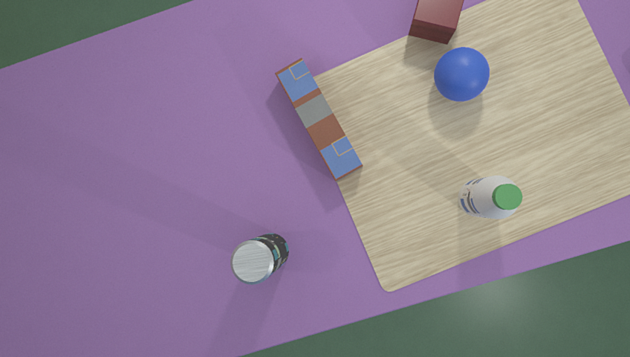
<question>Is it the box at pixel (319, 120) or the bottle at pixel (489, 197) that's closer to the camera? Reply in plain English.</question>
<answer>Of the box at pixel (319, 120) and the bottle at pixel (489, 197), nearest the camera position is the bottle.</answer>
<question>How far away does the ball at pixel (461, 74) sit from the point where this was shot, in millimeters? Reply in plain English.</question>
<answer>The ball at pixel (461, 74) is at a depth of 587 millimetres.</answer>
<question>Which of the can at pixel (258, 258) or the surface at (430, 195) is the shorter distance from the camera? Reply in plain English.</question>
<answer>Of the can at pixel (258, 258) and the surface at (430, 195), the shallower in depth is the can at pixel (258, 258).</answer>
